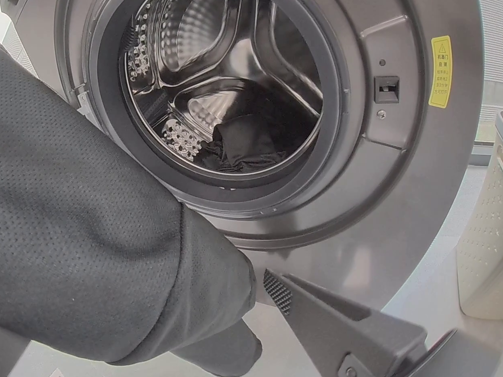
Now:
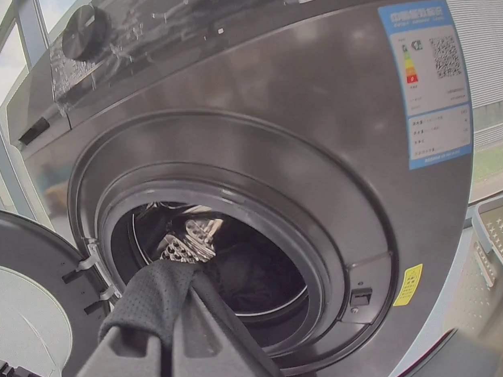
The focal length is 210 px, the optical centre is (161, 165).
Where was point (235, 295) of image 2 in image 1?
[239, 161]
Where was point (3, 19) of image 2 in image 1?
out of view
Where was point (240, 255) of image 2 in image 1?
[243, 123]
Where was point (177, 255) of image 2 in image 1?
[179, 135]
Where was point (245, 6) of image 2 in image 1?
out of view
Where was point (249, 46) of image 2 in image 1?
out of view
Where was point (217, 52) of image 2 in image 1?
out of view
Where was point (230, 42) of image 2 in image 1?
out of view
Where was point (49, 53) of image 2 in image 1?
out of view
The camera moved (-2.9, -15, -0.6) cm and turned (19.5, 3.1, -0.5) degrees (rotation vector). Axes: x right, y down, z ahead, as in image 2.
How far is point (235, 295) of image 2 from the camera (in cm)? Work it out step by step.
In image 1: (239, 161)
Lens distortion: too large to triangulate
Depth ≈ 37.8 cm
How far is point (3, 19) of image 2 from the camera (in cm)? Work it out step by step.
In image 1: out of view, so can't triangulate
Depth ≈ 140.5 cm
